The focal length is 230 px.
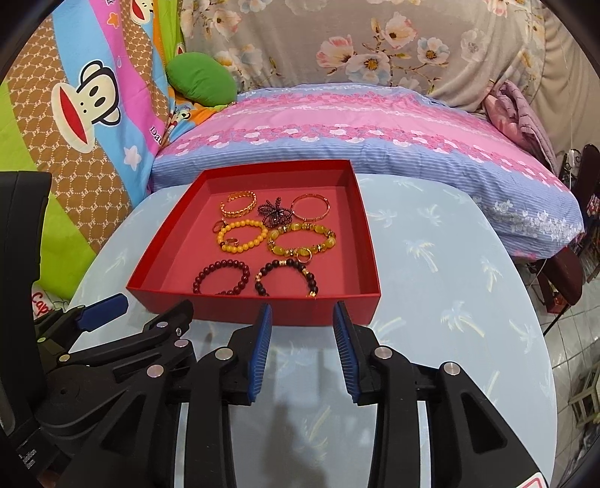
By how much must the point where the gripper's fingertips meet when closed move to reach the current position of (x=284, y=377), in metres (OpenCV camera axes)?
(-0.015, 0.067, 0.044)

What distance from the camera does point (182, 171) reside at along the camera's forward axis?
1.505ft

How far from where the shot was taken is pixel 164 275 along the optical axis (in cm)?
25.4

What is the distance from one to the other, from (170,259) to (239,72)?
1.07 meters

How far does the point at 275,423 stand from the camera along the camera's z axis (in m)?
0.15

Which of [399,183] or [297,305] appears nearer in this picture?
[297,305]

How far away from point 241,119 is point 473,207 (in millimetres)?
637

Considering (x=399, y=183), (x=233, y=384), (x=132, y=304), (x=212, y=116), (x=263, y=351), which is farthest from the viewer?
(x=212, y=116)

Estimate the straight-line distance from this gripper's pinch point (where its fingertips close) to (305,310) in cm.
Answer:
5.2

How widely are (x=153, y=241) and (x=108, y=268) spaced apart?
0.15 m

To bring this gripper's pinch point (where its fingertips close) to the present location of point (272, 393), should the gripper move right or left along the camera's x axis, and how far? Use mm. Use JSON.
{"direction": "left", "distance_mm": 24}

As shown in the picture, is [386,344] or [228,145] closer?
[386,344]

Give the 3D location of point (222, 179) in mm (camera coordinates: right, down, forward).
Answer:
(-132, -123, 360)

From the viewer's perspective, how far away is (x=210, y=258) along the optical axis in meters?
0.27

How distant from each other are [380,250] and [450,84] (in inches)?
44.24

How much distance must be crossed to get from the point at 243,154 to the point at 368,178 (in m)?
0.25

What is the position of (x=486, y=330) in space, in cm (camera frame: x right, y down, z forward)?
(19.1, 8.0, 17.3)

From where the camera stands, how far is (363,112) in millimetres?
599

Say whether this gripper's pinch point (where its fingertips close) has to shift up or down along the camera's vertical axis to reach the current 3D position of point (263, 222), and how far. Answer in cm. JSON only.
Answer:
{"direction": "up", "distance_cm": 7.6}

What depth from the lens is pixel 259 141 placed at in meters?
0.45

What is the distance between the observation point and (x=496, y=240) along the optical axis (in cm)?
25.5

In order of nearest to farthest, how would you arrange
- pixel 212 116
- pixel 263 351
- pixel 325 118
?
pixel 263 351 → pixel 325 118 → pixel 212 116

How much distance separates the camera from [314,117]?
561mm

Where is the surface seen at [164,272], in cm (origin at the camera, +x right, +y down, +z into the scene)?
(-17.0, 2.5, 25.4)

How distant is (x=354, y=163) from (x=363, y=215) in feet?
0.72

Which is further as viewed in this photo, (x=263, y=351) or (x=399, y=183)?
(x=399, y=183)

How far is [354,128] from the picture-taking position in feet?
1.58
